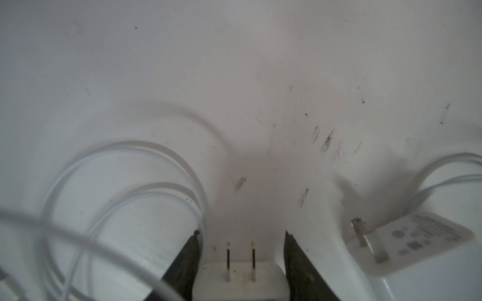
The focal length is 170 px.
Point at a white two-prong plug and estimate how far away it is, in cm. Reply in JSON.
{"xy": [240, 281], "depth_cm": 7.9}
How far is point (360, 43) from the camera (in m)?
0.114
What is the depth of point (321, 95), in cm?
11.0
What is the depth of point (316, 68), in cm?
11.0
